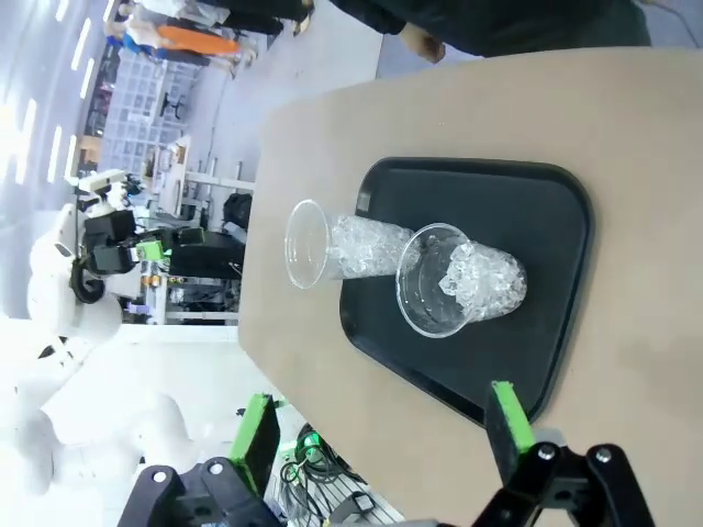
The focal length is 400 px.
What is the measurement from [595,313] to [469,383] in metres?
0.160

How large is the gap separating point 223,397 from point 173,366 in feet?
1.031

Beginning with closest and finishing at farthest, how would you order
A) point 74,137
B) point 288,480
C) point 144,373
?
1. point 288,480
2. point 144,373
3. point 74,137

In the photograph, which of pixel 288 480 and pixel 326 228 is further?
pixel 288 480

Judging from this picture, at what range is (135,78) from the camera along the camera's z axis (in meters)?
4.720

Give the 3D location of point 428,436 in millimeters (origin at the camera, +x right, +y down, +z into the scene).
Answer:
(94, 196, 447)

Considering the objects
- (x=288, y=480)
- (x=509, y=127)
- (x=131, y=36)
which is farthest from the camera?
(x=131, y=36)

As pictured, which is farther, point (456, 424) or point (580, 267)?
point (456, 424)

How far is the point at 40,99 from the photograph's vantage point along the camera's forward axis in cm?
328.7

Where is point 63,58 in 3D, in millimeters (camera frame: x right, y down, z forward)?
(-3806, -2871, 3589)

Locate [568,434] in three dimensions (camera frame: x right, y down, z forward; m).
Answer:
(0.200, 0.146, 0.305)

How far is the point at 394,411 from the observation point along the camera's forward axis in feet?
1.628

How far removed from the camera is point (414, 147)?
489 mm

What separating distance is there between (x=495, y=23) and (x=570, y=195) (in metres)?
0.286

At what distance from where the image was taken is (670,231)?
0.790 ft

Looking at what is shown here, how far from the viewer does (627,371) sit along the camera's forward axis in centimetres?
26.6

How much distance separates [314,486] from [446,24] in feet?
3.081

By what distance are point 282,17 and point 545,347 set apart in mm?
3193

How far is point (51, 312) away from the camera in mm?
455

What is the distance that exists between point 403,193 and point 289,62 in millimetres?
2875

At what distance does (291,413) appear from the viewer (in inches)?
34.69

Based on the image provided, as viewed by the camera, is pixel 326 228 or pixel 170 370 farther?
pixel 170 370

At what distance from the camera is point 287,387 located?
2.410ft
